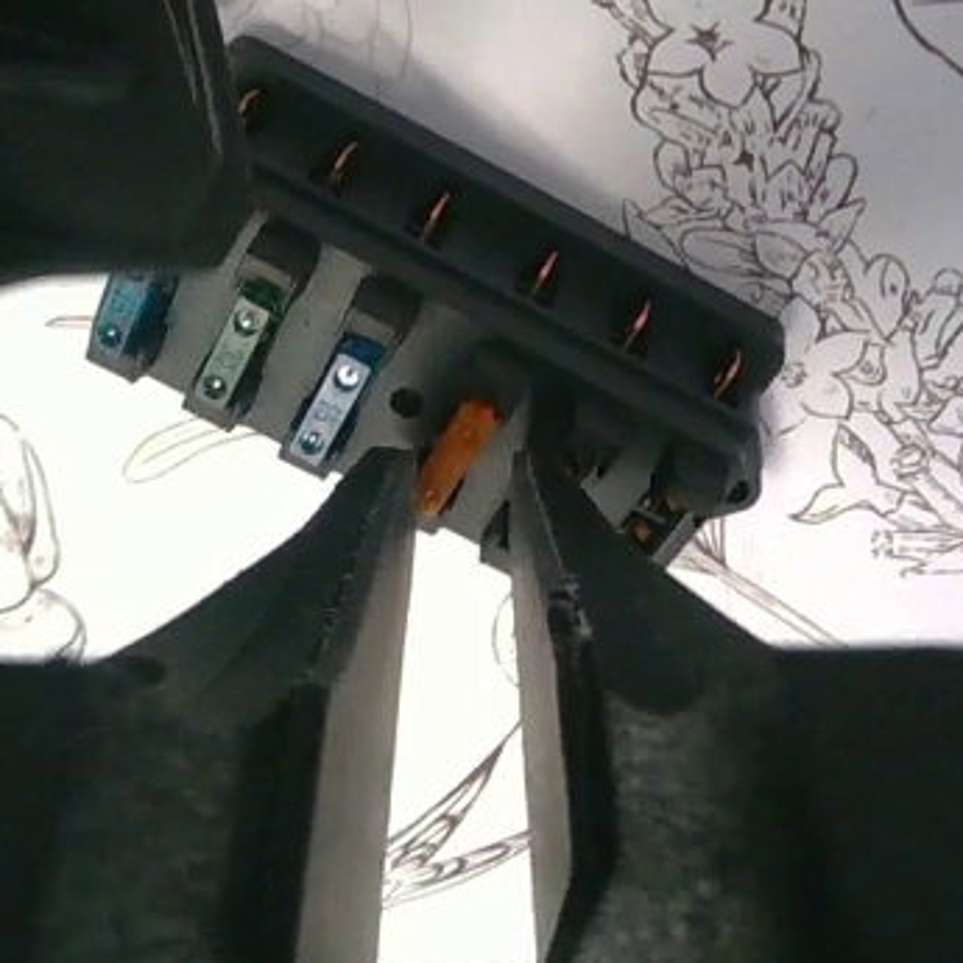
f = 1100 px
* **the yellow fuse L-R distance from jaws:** 0.5cm to the right
